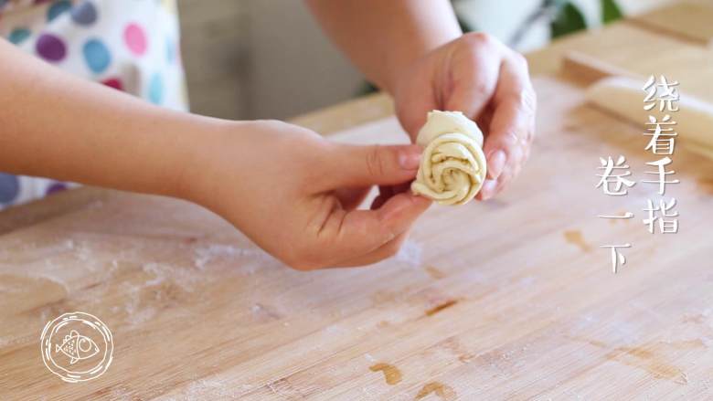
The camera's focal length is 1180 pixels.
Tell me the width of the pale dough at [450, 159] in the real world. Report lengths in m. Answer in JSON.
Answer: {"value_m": 0.041}
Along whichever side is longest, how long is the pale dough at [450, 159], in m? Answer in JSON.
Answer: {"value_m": 0.060}
